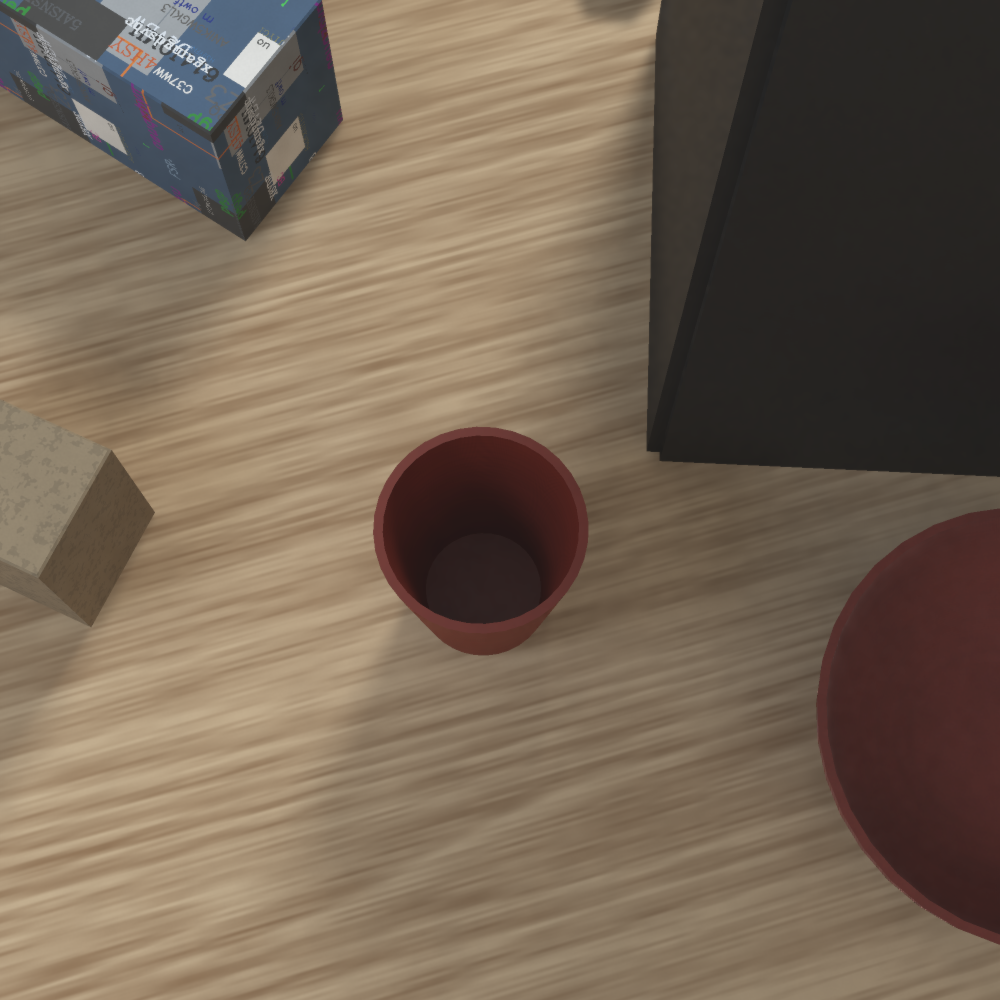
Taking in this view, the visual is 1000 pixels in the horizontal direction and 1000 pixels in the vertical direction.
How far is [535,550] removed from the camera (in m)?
0.568

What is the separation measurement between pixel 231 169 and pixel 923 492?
27.5cm

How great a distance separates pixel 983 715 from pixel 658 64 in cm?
27.3

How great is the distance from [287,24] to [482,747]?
25.8 cm

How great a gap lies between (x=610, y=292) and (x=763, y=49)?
269 mm

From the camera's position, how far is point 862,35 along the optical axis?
332mm

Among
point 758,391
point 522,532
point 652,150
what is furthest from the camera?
point 652,150

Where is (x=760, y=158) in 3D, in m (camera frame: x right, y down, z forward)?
(0.062, -0.081, 0.381)

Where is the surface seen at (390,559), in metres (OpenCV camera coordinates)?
(-0.034, 0.019, 0.505)

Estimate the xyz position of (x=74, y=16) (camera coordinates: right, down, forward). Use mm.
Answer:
(-147, -167, 556)

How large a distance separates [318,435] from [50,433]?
0.354ft

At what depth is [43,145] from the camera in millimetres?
631

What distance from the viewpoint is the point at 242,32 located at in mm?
554

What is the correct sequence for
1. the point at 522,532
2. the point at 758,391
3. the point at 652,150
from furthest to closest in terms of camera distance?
the point at 652,150
the point at 522,532
the point at 758,391

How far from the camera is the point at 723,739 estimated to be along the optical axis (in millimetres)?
560

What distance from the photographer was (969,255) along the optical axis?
423mm

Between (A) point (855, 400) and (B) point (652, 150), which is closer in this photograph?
(A) point (855, 400)

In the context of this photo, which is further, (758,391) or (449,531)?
(449,531)

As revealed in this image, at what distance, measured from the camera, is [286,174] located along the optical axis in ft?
2.019

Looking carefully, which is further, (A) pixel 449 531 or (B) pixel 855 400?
(A) pixel 449 531

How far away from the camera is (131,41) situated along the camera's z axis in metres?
0.553

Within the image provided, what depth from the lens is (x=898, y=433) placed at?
552mm

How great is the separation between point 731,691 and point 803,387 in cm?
11.6
